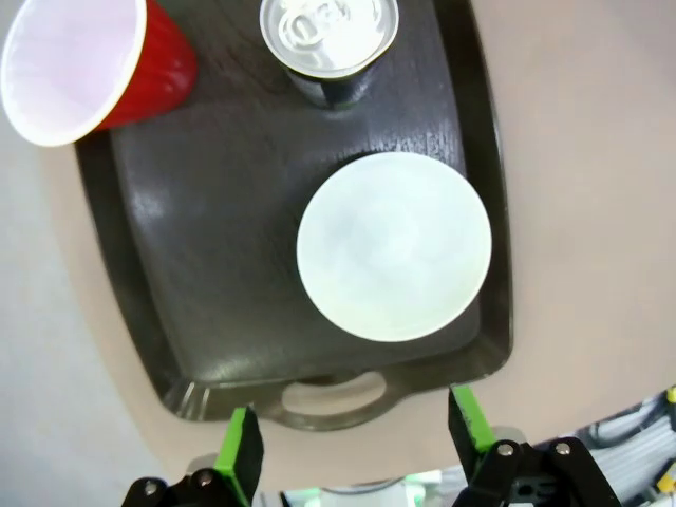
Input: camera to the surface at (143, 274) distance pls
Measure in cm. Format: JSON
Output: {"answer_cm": 27.2}
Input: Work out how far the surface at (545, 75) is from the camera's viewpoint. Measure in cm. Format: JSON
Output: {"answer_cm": 23.2}
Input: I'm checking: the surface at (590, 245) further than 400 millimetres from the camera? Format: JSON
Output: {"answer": false}
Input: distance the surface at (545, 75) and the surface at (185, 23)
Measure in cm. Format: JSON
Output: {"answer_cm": 26.3}
